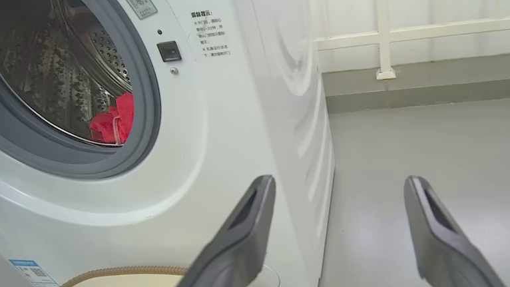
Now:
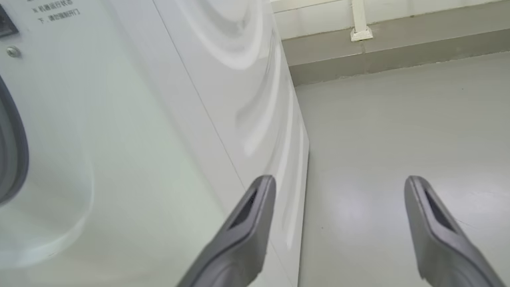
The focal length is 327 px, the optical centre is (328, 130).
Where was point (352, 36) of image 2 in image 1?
[377, 75]
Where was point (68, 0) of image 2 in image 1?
[225, 46]
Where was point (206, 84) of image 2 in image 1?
[282, 102]
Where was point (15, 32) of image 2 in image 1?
[179, 59]
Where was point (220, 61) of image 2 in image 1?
[289, 87]
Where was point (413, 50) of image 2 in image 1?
[431, 91]
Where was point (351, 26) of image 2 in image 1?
[377, 66]
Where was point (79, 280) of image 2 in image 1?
[162, 240]
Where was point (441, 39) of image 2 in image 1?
[456, 83]
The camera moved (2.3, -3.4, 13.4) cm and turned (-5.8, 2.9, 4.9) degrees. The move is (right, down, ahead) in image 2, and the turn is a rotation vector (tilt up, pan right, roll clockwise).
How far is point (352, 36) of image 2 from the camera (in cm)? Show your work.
Match in image 1: (377, 75)
Lens distortion: small
Corrected for the turn = (377, 75) rotated by (5.8, -2.9, -4.9) degrees = (355, 37)
Parallax in x = 355 − 352 = 3 px, too small to triangulate
Estimated depth ≈ 105.9 cm
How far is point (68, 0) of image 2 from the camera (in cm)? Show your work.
Match in image 1: (225, 46)
Lens distortion: too large to triangulate
Estimated depth ≈ 19.3 cm
